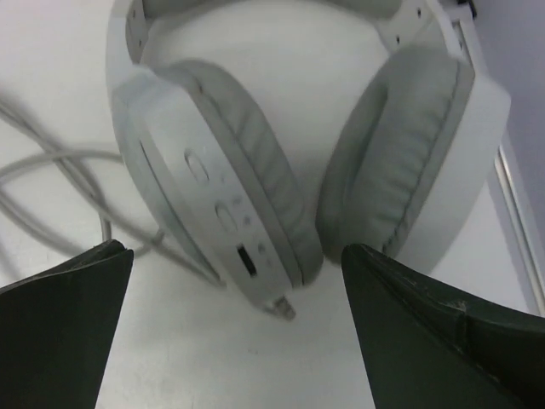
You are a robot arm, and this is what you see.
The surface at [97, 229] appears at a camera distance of 20.3 centimeters.
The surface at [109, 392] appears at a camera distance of 19.8 centimeters.
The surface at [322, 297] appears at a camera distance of 22.7 centimeters.
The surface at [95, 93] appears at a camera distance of 20.9 centimeters.
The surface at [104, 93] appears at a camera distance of 21.0 centimeters.
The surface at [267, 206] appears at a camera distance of 13.6 centimeters.
